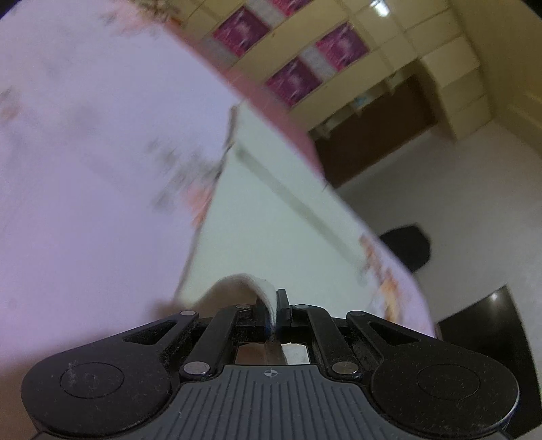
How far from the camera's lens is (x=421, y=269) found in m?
2.199

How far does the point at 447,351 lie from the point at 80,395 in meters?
0.105

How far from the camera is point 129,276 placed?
0.408ft

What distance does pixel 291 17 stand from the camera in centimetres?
163.6

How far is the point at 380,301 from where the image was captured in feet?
1.523

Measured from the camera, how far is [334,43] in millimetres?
1818

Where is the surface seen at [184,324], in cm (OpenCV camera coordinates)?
(-3.2, 3.3, 8.6)

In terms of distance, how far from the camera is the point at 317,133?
2.880m

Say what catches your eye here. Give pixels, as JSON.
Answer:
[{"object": "cloth", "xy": [271, 217]}]

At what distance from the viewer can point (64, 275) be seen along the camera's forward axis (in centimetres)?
9.3

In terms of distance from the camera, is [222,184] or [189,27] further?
[189,27]

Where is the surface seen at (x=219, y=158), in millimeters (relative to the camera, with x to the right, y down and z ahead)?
(-55, -81, 257)

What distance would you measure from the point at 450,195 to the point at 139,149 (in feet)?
9.795

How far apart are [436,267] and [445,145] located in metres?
1.654

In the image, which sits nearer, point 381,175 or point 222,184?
point 222,184

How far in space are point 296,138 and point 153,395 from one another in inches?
71.38

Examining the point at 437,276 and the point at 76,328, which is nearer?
the point at 76,328

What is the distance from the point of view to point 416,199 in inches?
102.13
